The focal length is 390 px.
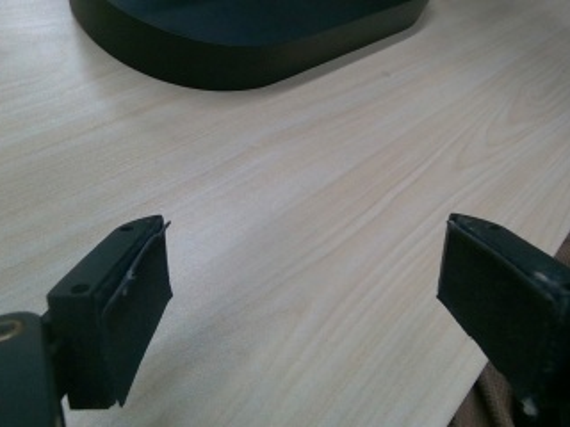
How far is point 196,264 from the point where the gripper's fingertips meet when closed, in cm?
6.0

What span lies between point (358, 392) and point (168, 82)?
0.567 feet

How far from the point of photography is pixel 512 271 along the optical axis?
0.247 ft

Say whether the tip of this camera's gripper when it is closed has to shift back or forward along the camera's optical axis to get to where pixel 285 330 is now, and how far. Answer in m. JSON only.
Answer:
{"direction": "forward", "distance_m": 0.041}

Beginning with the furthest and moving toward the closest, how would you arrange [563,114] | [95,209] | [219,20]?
[563,114]
[219,20]
[95,209]

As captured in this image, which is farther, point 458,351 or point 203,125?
point 203,125

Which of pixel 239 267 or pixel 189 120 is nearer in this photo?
pixel 239 267

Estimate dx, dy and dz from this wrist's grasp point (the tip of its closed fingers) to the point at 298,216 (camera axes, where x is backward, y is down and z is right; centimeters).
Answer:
(-7.1, -0.6, 0.2)

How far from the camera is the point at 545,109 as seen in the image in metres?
0.31

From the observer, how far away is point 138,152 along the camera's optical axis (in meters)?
0.17

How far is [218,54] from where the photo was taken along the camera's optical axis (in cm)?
18.8

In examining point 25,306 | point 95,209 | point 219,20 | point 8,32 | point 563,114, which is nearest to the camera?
point 25,306

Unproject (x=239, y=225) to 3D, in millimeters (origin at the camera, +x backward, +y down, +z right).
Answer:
(-172, 5, -20)

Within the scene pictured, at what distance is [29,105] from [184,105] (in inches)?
2.76

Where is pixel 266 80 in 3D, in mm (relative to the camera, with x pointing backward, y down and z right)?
(-220, -76, -11)

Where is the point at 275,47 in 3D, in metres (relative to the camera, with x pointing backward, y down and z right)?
(-0.200, -0.086, -0.005)

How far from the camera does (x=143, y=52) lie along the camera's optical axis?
189mm

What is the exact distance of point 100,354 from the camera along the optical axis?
6.3 centimetres

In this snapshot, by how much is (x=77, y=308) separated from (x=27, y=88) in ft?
0.52

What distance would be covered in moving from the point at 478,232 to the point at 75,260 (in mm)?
134

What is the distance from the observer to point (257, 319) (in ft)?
0.50

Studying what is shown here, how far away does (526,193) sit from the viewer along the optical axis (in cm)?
24.8

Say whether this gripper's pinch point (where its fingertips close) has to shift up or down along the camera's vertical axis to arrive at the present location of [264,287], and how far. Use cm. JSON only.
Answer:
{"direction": "down", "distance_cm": 2.3}

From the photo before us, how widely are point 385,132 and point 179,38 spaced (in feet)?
0.42

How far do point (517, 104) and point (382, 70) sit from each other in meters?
0.12

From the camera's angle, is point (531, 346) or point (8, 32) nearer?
point (531, 346)

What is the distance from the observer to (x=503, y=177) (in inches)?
9.80
